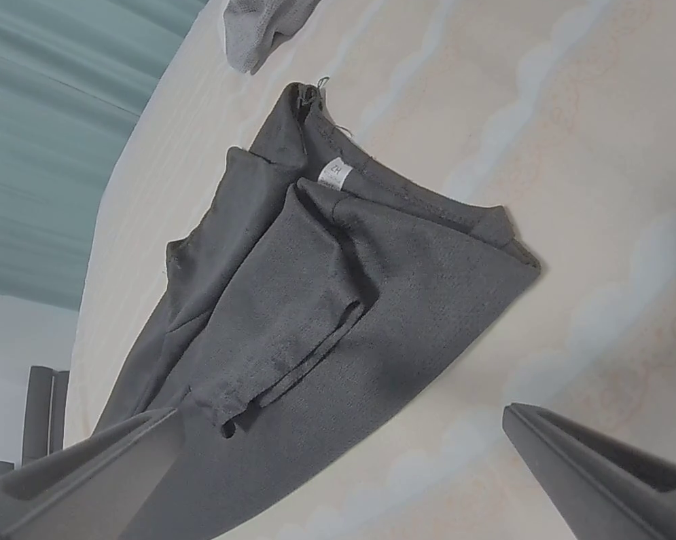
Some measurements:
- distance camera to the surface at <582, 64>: 10.6 cm
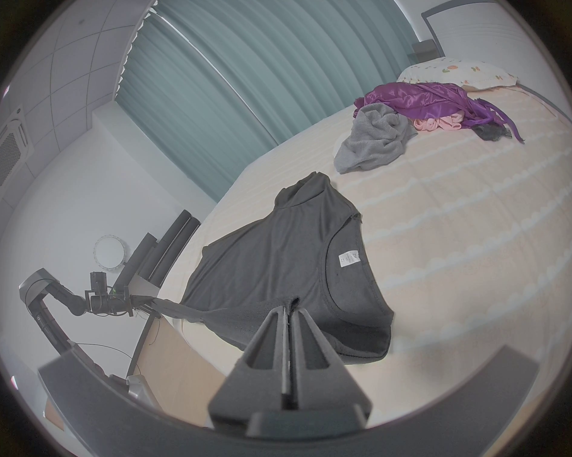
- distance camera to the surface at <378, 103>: 28.0 cm
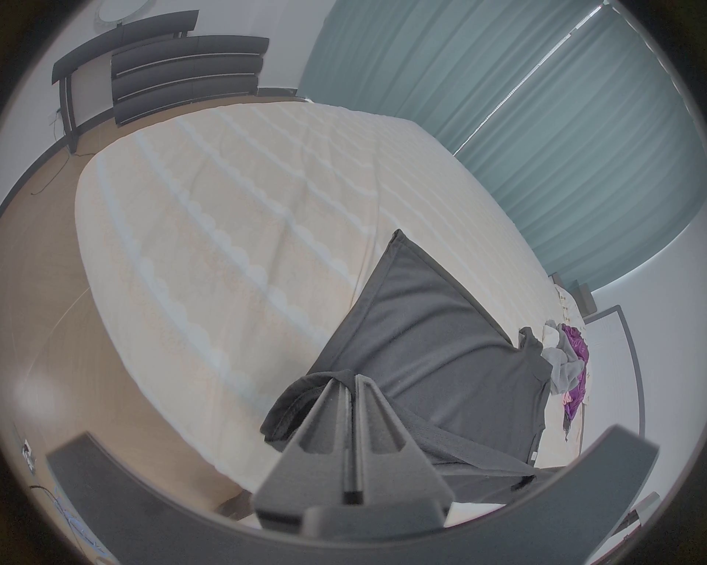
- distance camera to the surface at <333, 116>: 42.5 cm
